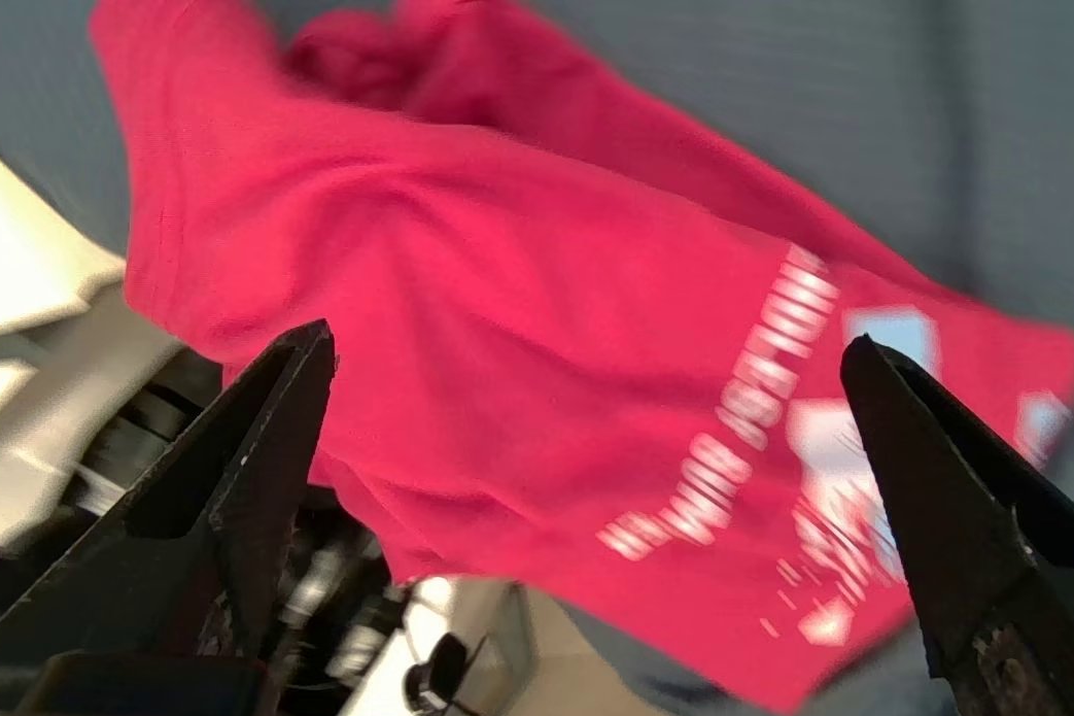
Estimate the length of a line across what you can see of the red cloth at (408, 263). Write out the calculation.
Real size ≈ 27.6 cm
Edges: (109, 87), (888, 547)
Size in pixels = sqrt((888 - 109)^2 + (547 - 87)^2) = 905 px
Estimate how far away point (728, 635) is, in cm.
22.3
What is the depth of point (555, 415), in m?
0.19
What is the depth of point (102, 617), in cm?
6.2
